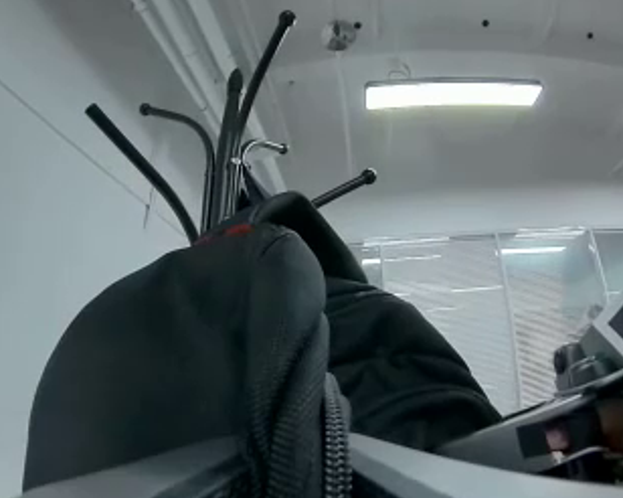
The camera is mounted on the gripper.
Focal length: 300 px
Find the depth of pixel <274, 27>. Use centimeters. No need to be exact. ~217 centimeters
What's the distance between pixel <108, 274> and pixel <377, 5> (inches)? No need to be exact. ~100 inches
